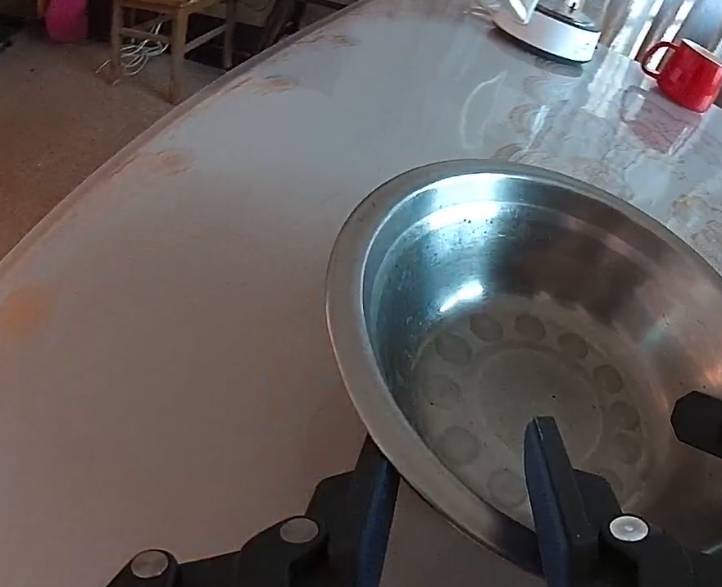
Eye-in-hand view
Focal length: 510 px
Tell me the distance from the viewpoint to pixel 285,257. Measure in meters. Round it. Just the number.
0.23
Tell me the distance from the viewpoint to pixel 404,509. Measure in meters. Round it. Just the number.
0.16
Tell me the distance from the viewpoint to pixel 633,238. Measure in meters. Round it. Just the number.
0.19
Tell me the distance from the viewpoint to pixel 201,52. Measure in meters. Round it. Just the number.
1.97
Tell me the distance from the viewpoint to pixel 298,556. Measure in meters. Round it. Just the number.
0.07
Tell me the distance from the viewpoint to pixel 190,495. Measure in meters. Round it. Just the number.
0.16
